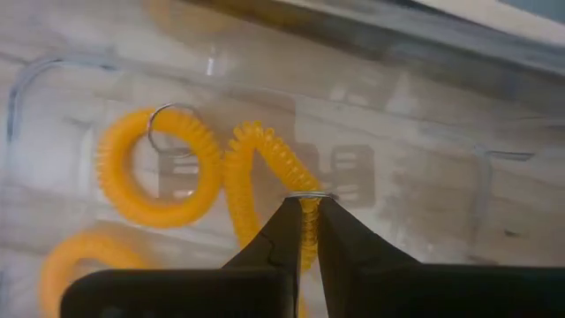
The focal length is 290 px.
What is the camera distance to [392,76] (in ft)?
0.44

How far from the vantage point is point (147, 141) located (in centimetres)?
12.7

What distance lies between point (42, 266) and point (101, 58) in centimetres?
10.1

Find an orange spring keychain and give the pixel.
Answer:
(265, 168)

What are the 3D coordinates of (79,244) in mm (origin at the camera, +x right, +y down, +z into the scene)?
(-92, 38, 130)

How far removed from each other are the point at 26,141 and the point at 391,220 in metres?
0.17

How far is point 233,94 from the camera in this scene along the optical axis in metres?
0.13

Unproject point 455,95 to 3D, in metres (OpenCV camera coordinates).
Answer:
(0.085, -0.031, 0.137)

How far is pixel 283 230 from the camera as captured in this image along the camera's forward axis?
76 millimetres

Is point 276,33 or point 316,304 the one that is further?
point 316,304

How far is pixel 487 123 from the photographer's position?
0.461 feet

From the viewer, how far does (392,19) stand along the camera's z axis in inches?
4.82

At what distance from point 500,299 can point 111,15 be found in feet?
0.50

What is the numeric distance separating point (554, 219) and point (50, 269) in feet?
0.84

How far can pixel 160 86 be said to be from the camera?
126 millimetres

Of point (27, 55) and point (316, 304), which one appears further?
point (316, 304)

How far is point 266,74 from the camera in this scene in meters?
0.13
